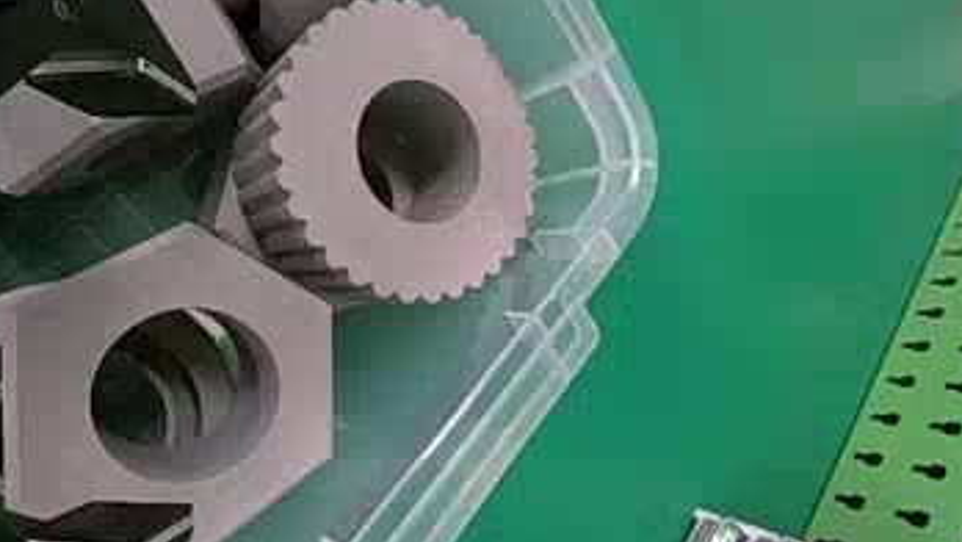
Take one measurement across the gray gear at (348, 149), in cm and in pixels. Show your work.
Actual size ≈ 11.1 cm
Opposite edges: (236, 149), (534, 149)
Apparent size = 534 - 236 = 298 px
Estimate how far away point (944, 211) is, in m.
0.723
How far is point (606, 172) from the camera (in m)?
0.230
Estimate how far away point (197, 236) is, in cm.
16.9
